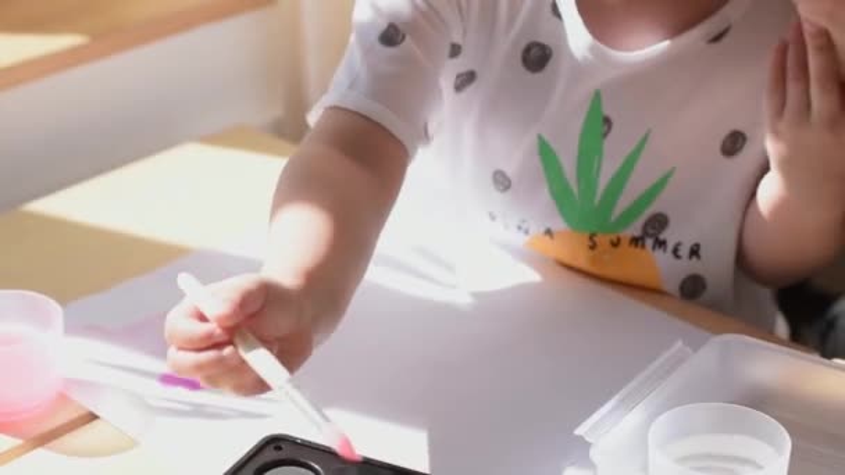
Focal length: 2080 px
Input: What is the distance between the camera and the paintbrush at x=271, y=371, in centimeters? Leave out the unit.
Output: 100.8
